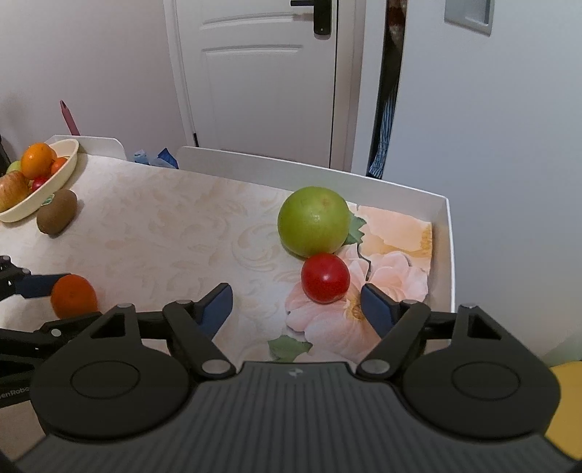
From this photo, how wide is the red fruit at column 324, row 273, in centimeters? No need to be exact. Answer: That'd be about 3 centimeters.
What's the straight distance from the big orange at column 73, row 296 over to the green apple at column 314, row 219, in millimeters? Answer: Close to 185 millimeters.
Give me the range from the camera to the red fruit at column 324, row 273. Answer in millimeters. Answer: The red fruit at column 324, row 273 sits about 168 millimeters away.
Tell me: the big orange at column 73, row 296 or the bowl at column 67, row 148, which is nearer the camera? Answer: The big orange is closer to the camera.
